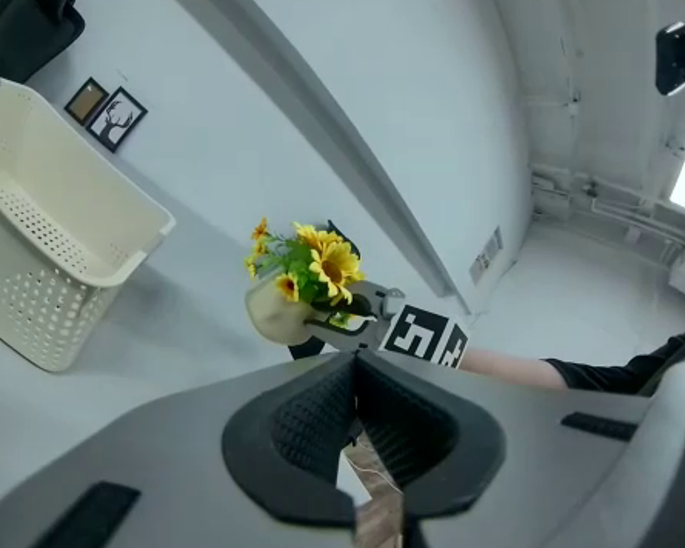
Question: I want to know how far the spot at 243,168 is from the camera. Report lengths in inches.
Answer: 33.0 inches.

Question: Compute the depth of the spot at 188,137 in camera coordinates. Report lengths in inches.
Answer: 27.0 inches.

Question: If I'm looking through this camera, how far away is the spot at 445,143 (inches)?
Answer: 43.0 inches.

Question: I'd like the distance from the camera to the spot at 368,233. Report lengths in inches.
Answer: 51.3 inches.

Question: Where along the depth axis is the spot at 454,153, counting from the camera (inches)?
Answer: 45.5 inches.

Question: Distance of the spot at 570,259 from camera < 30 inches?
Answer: No.

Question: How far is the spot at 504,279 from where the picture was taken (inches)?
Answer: 89.5 inches.

